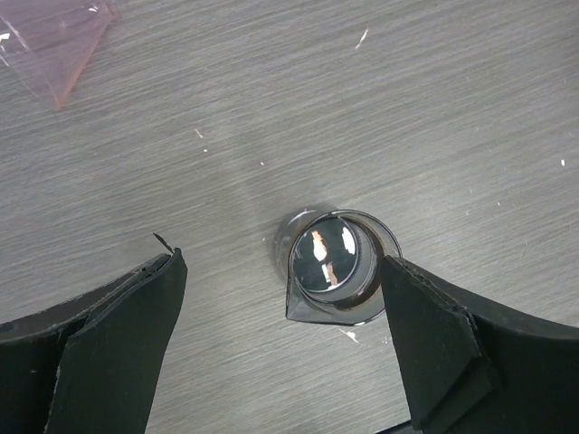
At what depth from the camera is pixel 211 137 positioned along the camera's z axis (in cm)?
34.0

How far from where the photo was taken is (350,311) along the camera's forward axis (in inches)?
8.99

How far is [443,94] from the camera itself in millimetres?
352

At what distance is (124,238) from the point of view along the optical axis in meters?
0.335

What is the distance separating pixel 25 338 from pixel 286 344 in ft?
0.972

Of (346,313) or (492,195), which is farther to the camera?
(492,195)

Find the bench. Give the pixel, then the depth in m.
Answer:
(407,108), 0.350 m

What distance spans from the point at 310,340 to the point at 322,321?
0.445ft

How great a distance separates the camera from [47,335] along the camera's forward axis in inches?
2.65

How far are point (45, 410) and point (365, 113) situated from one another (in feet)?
1.103

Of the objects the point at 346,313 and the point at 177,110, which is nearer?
the point at 346,313

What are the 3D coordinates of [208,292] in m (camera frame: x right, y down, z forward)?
(-0.078, 0.070, 0.338)

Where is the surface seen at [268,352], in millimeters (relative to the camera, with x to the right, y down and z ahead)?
(-21, 128, 340)

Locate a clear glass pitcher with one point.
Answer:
(330, 262)

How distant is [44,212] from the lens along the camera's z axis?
33.2 cm

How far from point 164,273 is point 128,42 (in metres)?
0.302

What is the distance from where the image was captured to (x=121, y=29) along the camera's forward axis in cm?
33.8

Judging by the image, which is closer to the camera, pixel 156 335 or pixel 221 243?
pixel 156 335

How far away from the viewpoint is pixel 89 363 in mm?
79
